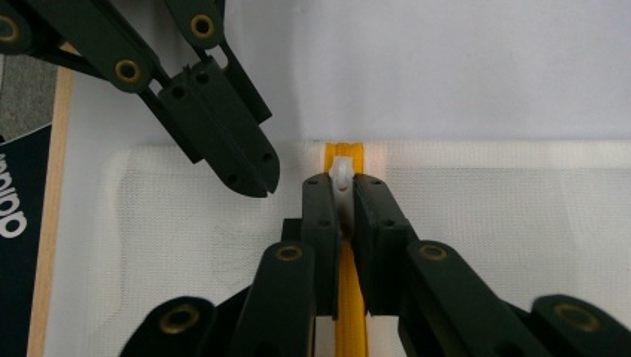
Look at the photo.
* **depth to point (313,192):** 8.5 cm
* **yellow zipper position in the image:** (347,327)
